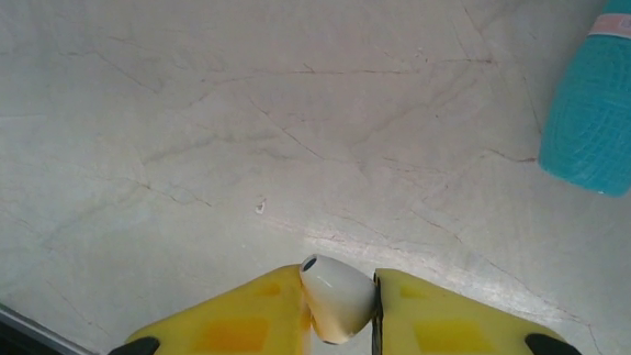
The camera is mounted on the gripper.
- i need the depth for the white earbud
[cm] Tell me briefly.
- Its depth is about 7.8 cm.
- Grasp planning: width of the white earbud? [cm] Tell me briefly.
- Approximately 1.3 cm.
